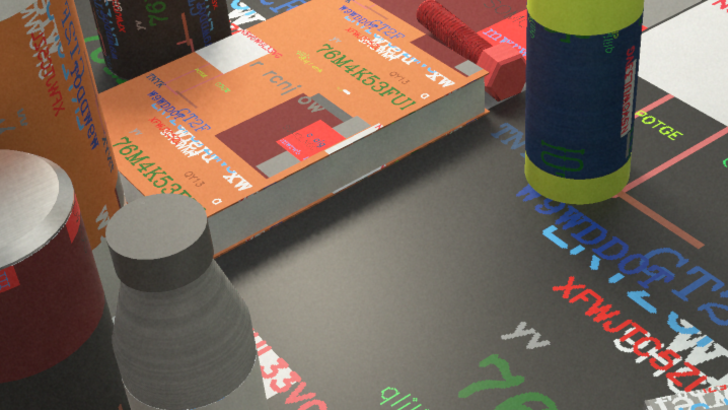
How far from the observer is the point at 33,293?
393 millimetres

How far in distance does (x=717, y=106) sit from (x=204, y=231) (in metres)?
0.355

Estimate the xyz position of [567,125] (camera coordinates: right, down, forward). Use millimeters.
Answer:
(91, -36, 537)

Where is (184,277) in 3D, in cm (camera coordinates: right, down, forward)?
(-5.3, 2.1, 35.1)

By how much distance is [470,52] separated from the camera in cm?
64.3

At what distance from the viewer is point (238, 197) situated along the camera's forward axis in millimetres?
548

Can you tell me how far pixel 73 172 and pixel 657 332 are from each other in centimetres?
24.7

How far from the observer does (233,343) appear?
37.1 cm

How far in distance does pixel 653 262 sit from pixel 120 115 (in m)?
0.272

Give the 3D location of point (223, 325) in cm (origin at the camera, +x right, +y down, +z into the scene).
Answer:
(-4.3, 3.7, 36.7)

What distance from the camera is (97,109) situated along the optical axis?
49.2 centimetres

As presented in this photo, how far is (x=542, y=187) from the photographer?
568 mm

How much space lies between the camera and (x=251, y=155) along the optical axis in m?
0.571

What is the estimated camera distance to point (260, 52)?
0.642m

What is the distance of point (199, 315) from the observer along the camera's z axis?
36.0cm
